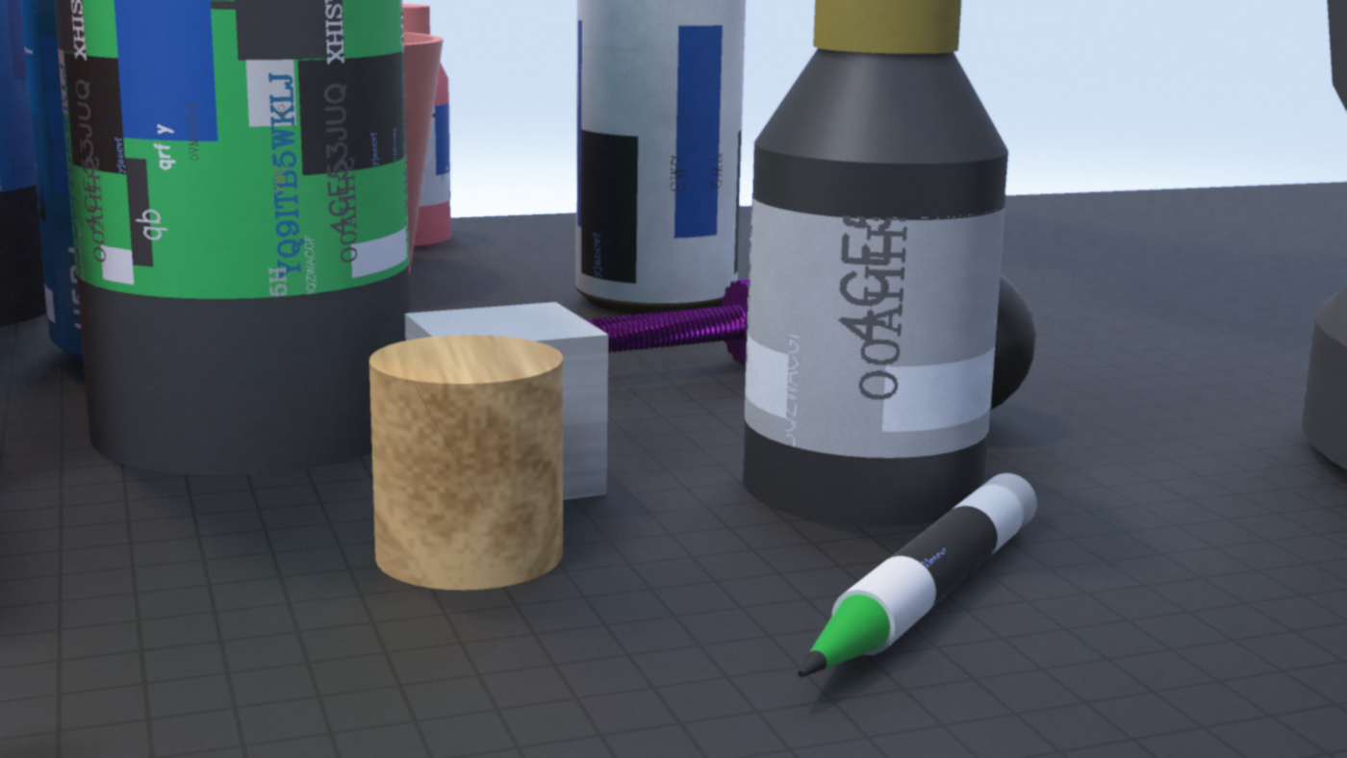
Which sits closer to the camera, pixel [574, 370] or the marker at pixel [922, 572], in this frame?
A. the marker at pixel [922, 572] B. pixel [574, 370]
A.

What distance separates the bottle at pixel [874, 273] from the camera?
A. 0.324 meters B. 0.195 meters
A.

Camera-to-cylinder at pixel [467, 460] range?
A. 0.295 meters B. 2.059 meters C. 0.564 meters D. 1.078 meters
A.

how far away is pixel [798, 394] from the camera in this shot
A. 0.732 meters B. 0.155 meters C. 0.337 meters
C.

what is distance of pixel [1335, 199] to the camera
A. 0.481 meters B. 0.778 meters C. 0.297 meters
B.

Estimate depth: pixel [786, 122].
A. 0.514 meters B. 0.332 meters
B.

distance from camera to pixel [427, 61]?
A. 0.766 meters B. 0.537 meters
B.

